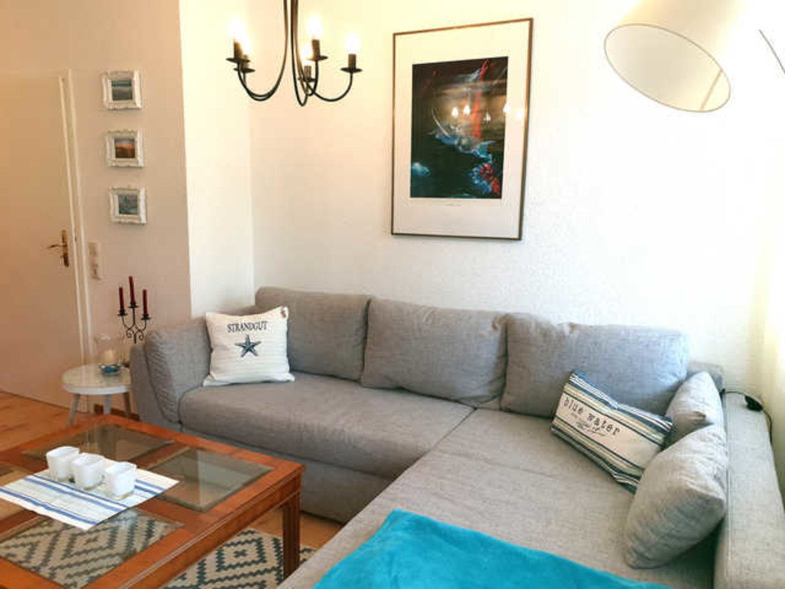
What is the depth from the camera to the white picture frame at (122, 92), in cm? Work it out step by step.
Opposite edges: (102, 90), (140, 90)
True size parallel to the image plane ≈ 20.4 cm
Size in the image = 140 - 102 = 38 px
Focal length ≈ 590 px
Distance from the camera = focal length × true size / size in the image = 590 × 20.4 / 38 = 316.7 cm
